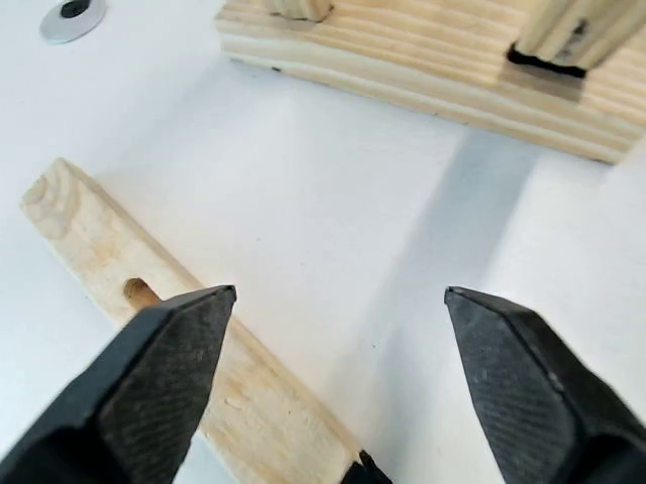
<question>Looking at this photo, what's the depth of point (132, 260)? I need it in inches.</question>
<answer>Close to 5.7 inches.</answer>
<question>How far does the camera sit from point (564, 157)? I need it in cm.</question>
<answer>I'd say 16.0 centimeters.</answer>
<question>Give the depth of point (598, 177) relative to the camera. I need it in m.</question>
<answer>Depth: 0.153 meters.</answer>
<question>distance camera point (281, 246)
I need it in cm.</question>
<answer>15.9 centimeters from the camera.</answer>
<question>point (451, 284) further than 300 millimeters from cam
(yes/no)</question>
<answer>no</answer>
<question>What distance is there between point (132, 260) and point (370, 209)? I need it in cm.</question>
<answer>11.9 centimeters</answer>
